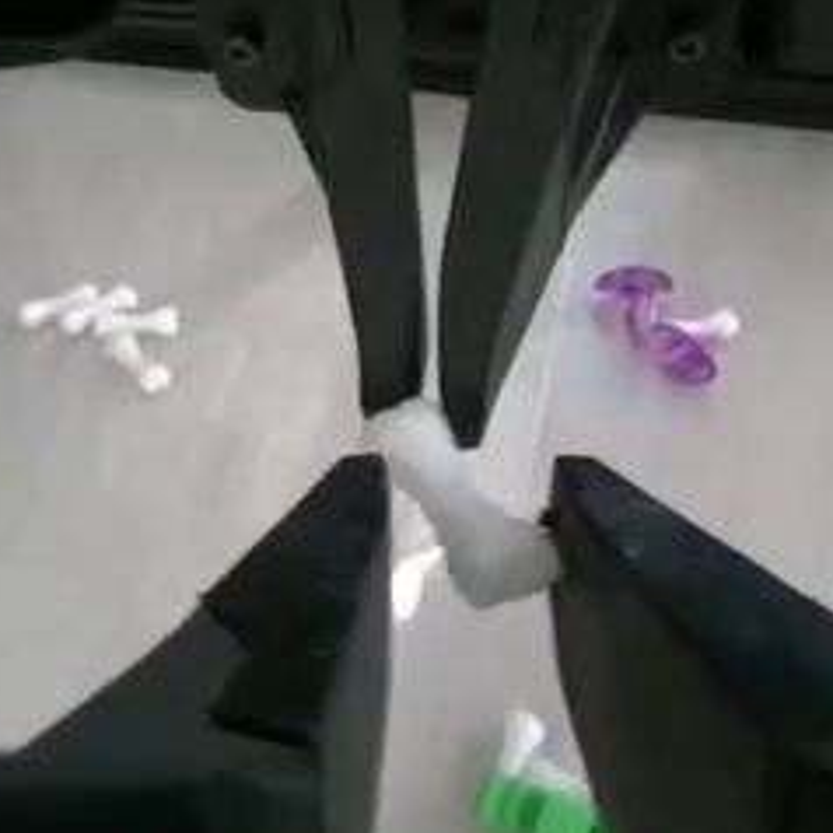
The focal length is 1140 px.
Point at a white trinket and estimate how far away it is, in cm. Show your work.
Location: (407, 442)
Edges: (402, 405), (525, 596)
Size in pixels = √((525 − 402)² + (596 − 405)²) = 227 px
Actual size ≈ 2.2 cm
Depth = focal length × actual size / size in pixels = 1140 × 2.2 / 227 = 11.0 cm
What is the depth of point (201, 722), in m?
0.060
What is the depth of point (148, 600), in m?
0.273
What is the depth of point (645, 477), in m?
0.300
